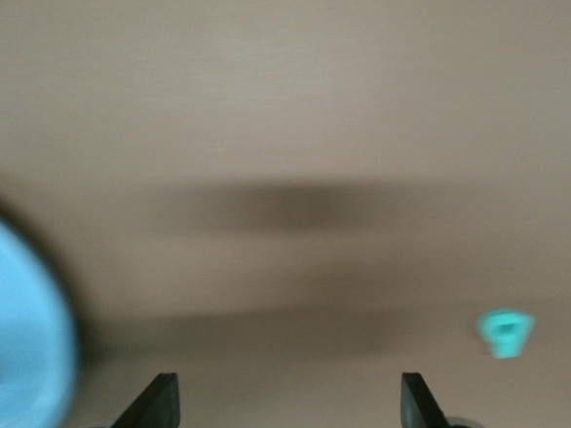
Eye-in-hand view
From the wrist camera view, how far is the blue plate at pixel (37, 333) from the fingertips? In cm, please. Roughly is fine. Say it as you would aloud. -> Seventeen centimetres
